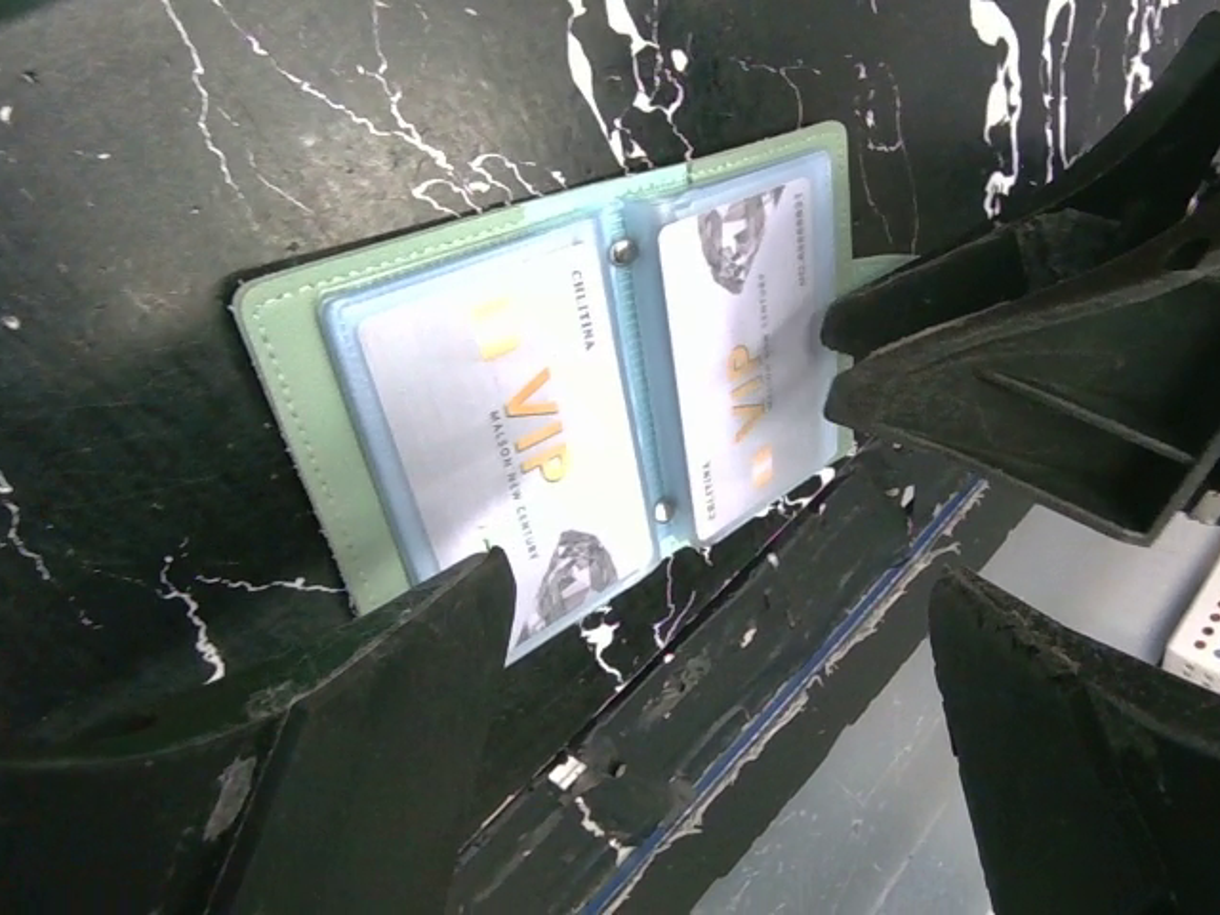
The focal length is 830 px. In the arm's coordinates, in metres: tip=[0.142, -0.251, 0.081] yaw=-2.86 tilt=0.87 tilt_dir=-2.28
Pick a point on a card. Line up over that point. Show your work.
Card: at (744, 277)
Spot straight below the gripper: (542, 467)
Gap right in the picture ≈ 0.059 m
Gap up in the picture ≈ 0.034 m
Picture right, in the arm's axes = (cos(yaw), sin(yaw)) = (cos(-2.86), sin(-2.86)) = (-0.961, -0.278)
Picture up, in the arm's axes = (-sin(yaw), cos(yaw)) = (0.278, -0.961)
Move = gap right × picture right + gap up × picture up = 0.059 × (-0.961, -0.278) + 0.034 × (0.278, -0.961) = (-0.047, -0.049) m
Target = tip + move = (0.142, -0.251) + (-0.047, -0.049) = (0.095, -0.300) m
Distance to move = √((-0.047)² + (-0.049)²) = 0.068 m
Already lined up (within 0.02 m)? 0.068 ≥ 0.02, so no
